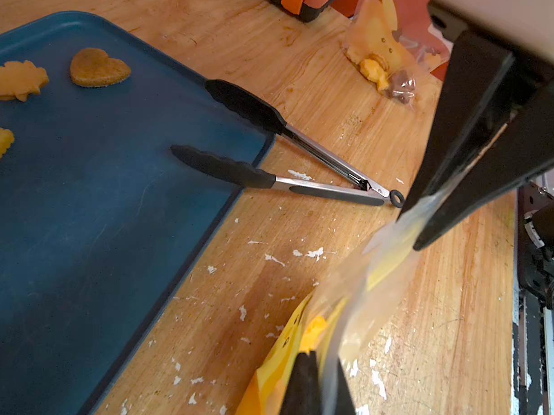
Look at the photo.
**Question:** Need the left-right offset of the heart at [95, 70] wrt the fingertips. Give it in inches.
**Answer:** 9 inches to the left, more or less.

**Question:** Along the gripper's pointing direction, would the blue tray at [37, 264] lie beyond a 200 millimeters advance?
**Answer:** no

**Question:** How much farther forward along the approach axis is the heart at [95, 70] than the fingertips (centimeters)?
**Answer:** 27 centimeters forward.

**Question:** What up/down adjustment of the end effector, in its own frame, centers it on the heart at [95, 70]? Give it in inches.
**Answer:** For the arm to point straight at the heart at [95, 70], its up/down shift in the gripper's own frame is 2 inches up.

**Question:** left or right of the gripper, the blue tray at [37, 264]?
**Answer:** Going by the photo, left.

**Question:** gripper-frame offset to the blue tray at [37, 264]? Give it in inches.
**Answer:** It's 8 inches to the left, 2 inches down and 4 inches forward in the gripper's frame.

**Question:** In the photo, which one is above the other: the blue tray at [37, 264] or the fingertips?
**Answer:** The blue tray at [37, 264] appears above the fingertips in the photo.

